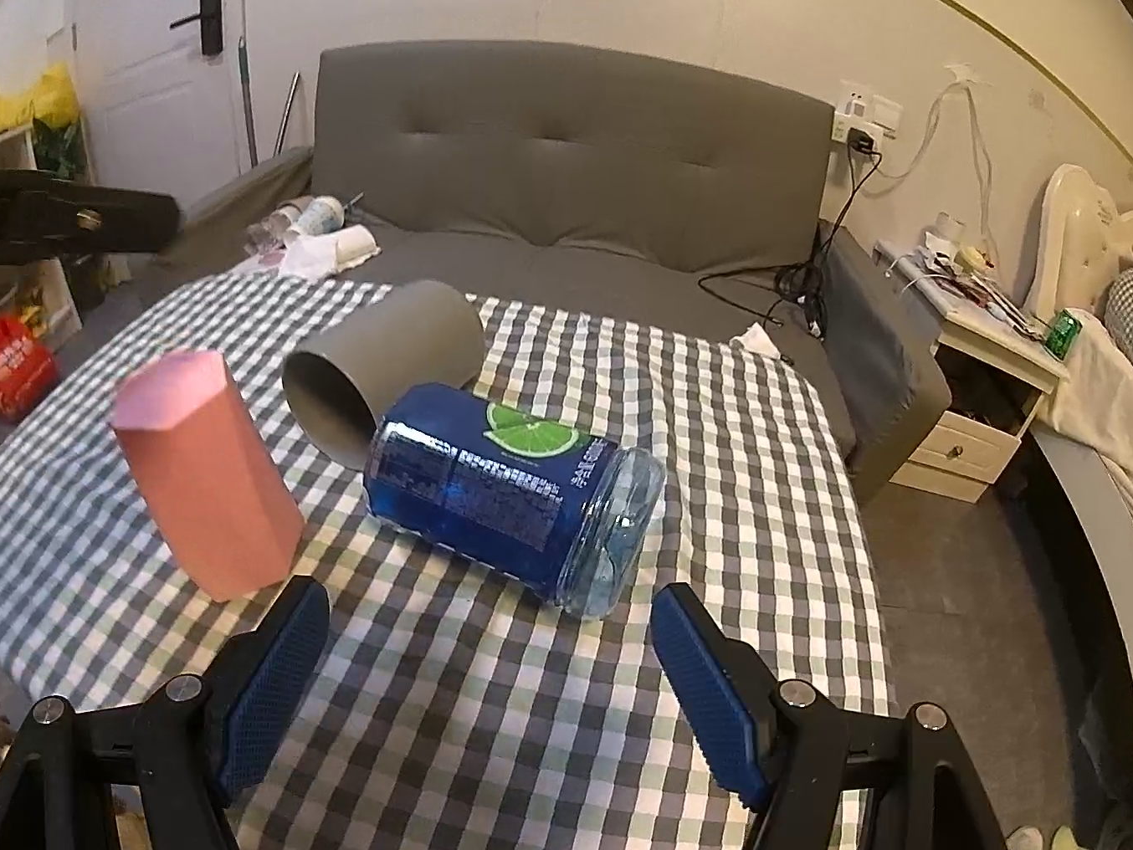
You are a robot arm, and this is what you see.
Prompt: Is the grey cup near (380, 368) the wrong answer to 'which is more to the right in this image, the grey cup near (380, 368) or the pink hexagonal cup near (208, 468)?'
Response: no

Prompt: To slide the pink hexagonal cup near (208, 468) away from the grey cup near (380, 368), which way do I push it, right or left, from the camera's view?
Response: left

